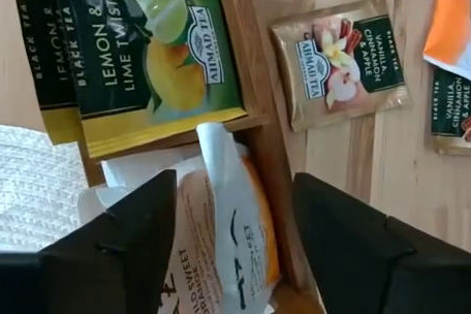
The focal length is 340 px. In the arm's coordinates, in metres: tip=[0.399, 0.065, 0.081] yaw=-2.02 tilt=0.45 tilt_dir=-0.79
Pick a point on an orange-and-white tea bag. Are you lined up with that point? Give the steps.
Orange-and-white tea bag: pixel (225, 221)
Where the gripper would land: (236, 187)
Error right in the image ≈ -0.004 m
Error up in the image ≈ -0.012 m
Image right, in the arm's axes = (cos(yaw), sin(yaw)) = (cos(-2.02), sin(-2.02)) = (-0.434, -0.901)
Image up, in the arm's axes = (-sin(yaw), cos(yaw)) = (0.901, -0.434)
Move = error right × image right + error up × image up = -0.004 × (-0.434, -0.901) + (-0.012) × (0.901, -0.434) = (-0.009, 0.009) m
Target = tip + move = (0.399, 0.065) + (-0.009, 0.009) = (0.390, 0.074) m
Distance to move = √((-0.009)² + 0.009²) = 0.013 m
Lined up (within 0.02 m)? 0.013 < 0.02, so yes
